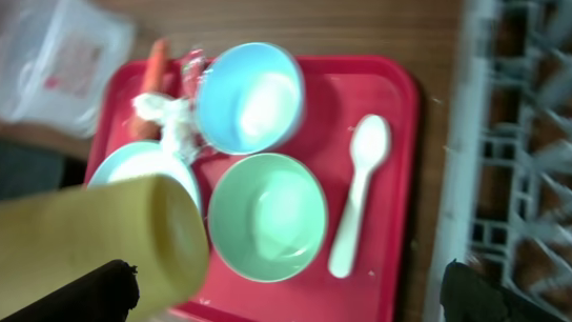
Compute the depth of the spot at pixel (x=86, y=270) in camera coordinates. 0.131 metres
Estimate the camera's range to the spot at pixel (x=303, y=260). 0.319 metres
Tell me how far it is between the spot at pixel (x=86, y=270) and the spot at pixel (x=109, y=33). 0.436 metres
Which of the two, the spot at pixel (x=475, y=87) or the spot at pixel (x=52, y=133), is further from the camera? The spot at pixel (x=52, y=133)
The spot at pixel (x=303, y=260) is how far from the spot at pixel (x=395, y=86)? 0.192 metres
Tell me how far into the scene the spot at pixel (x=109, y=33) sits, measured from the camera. 0.467 metres
